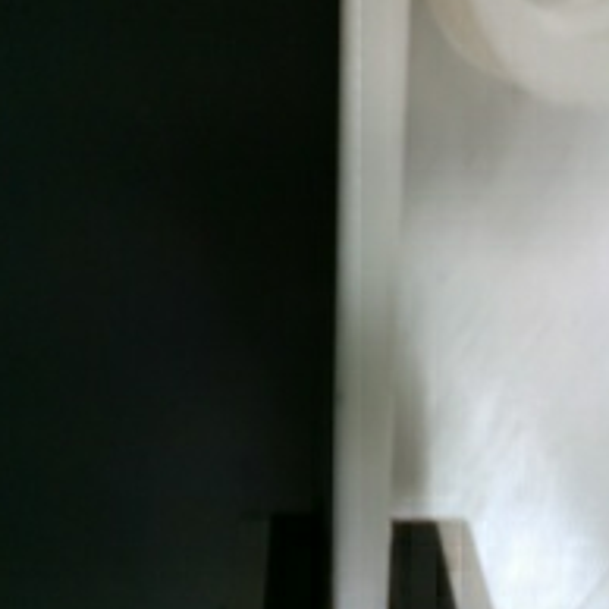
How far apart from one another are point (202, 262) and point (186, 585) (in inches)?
1.68

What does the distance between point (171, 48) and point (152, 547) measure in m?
0.06

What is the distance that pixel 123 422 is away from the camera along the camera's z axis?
0.11 m

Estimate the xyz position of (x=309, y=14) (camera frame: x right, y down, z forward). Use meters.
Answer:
(0.001, -0.029, 0.087)

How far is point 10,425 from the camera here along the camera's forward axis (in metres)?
0.11

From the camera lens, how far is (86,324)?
4.04 inches

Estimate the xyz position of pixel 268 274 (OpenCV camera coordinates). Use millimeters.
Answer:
(-7, -3, 97)

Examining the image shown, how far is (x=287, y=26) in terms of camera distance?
0.09 meters

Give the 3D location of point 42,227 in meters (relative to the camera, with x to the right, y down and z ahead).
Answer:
(-0.052, -0.009, 0.100)

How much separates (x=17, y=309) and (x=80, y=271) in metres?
0.01

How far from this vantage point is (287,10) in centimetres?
8.8

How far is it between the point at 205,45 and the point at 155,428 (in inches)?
1.80

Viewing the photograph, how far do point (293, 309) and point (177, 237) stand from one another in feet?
0.08

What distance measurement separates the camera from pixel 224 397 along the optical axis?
102 millimetres

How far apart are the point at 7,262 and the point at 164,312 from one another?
3.2 cm

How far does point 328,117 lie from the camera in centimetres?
9.1

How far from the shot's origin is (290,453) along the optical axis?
10.5 cm

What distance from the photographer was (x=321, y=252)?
96 mm
